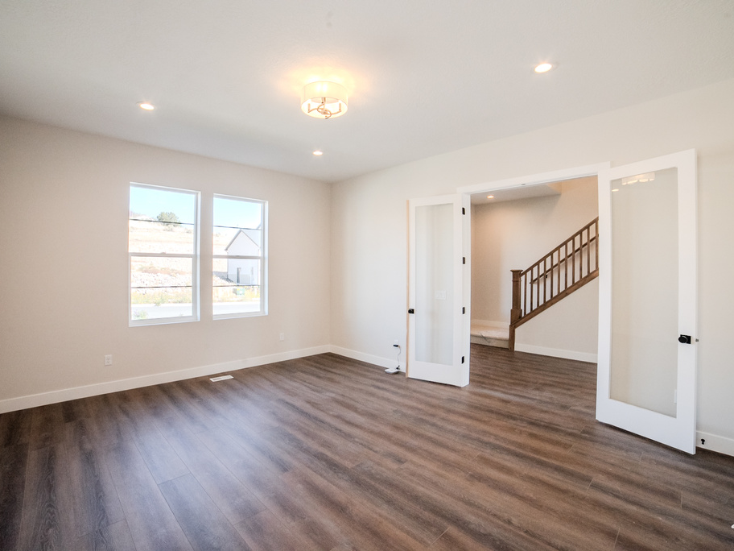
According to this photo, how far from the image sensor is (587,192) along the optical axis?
658 centimetres

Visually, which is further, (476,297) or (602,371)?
(476,297)

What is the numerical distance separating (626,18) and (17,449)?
5.24 m

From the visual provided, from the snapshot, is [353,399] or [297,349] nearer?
[353,399]

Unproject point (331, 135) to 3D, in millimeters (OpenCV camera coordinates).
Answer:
(-412, -1585, 4090)

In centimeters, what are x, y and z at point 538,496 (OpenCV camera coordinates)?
(107, 139, 230)

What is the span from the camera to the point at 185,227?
4.79m

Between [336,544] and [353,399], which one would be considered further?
[353,399]

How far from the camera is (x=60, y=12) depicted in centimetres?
210

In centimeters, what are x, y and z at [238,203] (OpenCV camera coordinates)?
(-193, -108, 534)

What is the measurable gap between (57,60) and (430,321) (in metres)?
4.46

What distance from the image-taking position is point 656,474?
8.55ft

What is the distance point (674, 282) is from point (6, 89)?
5.86 m

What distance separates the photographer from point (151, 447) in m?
2.85

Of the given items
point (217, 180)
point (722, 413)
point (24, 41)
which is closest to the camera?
point (24, 41)

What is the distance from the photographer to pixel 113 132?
395 centimetres

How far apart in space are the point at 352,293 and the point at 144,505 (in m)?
4.17

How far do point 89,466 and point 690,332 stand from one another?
15.3 feet

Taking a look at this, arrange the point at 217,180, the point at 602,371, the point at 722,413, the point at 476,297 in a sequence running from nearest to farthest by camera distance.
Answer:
the point at 722,413 < the point at 602,371 < the point at 217,180 < the point at 476,297

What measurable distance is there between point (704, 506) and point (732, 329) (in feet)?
4.68

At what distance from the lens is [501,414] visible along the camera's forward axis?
3.67 m

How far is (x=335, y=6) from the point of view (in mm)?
2083

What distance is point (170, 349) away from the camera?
15.0ft
